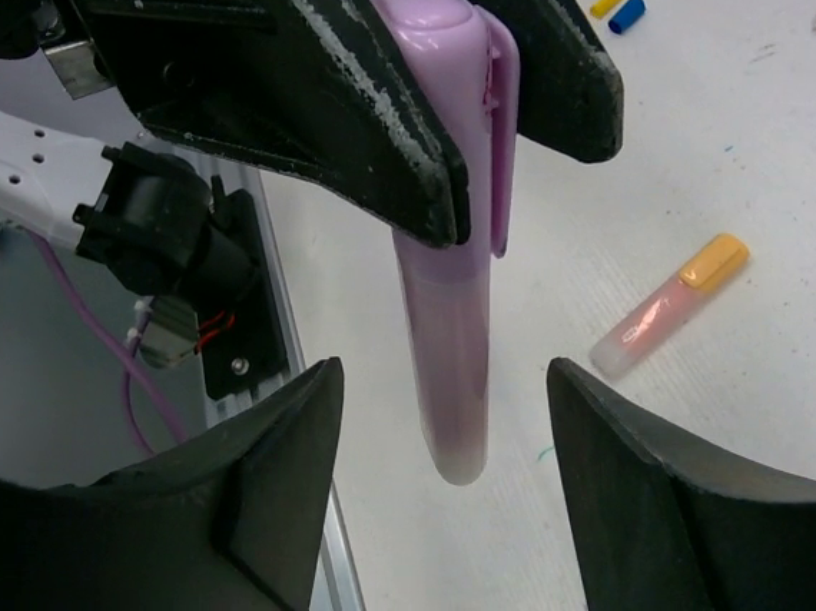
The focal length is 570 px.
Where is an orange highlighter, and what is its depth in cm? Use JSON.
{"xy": [669, 309], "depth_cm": 34.6}
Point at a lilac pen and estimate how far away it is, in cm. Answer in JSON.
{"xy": [458, 49], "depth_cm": 6.7}
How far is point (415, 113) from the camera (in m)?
0.061
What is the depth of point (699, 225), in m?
0.375
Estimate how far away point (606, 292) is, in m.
0.377
